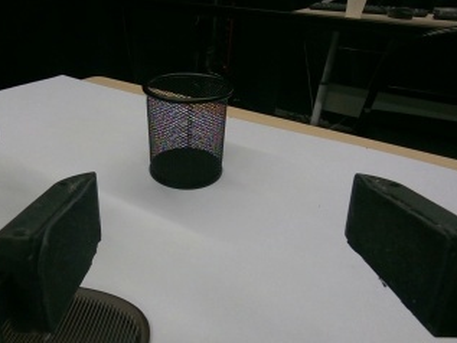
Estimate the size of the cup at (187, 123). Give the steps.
True span: about 12.6 cm
Edge pixels: (187, 74), (187, 188)
Span in the image = 188 - 74 = 114 px
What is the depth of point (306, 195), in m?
0.326
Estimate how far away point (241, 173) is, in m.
0.359
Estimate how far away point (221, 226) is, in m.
0.281
